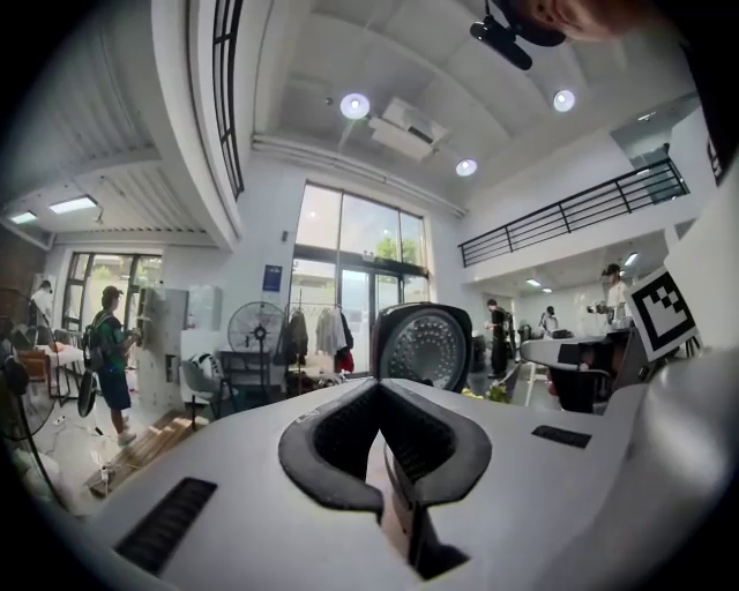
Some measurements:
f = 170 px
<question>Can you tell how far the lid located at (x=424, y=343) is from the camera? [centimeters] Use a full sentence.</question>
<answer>Looking through the camera, the lid located at (x=424, y=343) is about 36.5 cm away.</answer>
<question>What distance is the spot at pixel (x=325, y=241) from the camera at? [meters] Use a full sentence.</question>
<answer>In camera coordinates, the spot at pixel (x=325, y=241) has a depth of 3.514 m.</answer>
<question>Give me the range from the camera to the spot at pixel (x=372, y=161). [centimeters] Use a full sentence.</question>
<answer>The spot at pixel (x=372, y=161) lies at roughly 390.8 cm from the camera.</answer>
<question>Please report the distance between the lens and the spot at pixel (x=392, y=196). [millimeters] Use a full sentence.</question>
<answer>The spot at pixel (x=392, y=196) is at a depth of 4255 mm.</answer>
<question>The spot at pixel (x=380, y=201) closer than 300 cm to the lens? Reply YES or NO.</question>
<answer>NO</answer>
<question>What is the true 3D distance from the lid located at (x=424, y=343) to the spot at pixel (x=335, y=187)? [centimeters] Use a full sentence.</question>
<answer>As the crow flies, the lid located at (x=424, y=343) to the spot at pixel (x=335, y=187) is 451.6 cm.</answer>
